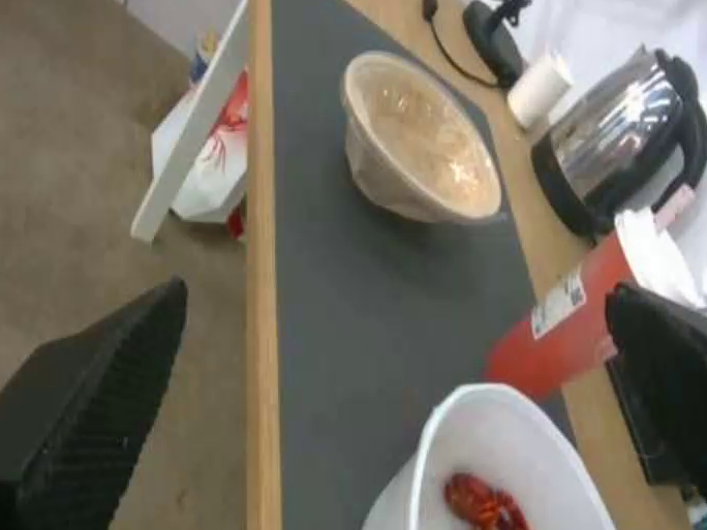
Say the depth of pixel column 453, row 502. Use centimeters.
Approximately 40.5cm.
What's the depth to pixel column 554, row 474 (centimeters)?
About 40.0cm from the camera.
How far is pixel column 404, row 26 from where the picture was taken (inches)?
Around 31.0in.
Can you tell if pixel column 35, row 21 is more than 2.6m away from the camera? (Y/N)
N
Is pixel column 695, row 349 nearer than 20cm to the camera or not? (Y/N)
Y
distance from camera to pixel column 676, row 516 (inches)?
Its depth is about 26.6in.
